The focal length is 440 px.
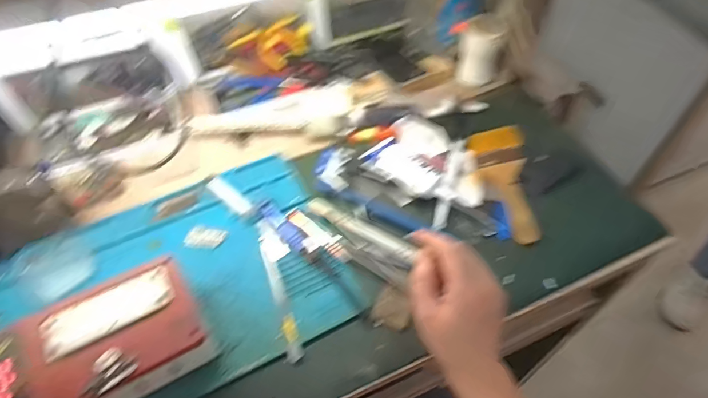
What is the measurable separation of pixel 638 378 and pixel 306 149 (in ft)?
3.651

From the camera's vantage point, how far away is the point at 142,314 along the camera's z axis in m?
0.391

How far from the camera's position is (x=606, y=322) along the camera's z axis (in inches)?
46.61

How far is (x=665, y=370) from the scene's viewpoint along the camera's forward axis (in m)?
1.086

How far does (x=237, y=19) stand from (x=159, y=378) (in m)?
0.545

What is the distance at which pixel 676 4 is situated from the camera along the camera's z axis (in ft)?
3.274

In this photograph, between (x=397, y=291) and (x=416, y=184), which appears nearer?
(x=397, y=291)

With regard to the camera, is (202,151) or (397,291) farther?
(202,151)

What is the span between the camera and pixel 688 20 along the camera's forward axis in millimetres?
990

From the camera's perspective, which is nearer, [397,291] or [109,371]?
[109,371]

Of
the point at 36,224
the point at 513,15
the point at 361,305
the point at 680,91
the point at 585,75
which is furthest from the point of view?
the point at 585,75

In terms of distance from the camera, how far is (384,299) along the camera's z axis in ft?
1.464

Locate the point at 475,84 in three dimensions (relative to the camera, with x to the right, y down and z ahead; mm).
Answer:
(182, -170, 652)

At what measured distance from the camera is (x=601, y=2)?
116.3 cm

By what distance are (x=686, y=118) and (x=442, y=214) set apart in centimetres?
92.3

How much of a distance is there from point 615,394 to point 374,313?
40.32 inches

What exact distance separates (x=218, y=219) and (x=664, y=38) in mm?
1157

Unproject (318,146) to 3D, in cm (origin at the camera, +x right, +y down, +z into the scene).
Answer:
(-4.5, -6.9, 59.3)

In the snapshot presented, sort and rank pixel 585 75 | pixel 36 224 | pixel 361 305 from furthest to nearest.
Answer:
pixel 585 75 → pixel 36 224 → pixel 361 305

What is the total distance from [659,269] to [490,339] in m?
1.123

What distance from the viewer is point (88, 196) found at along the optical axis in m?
0.551

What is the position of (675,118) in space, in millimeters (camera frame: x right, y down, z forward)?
(810, -204, 1058)

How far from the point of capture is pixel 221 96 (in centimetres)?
65.7
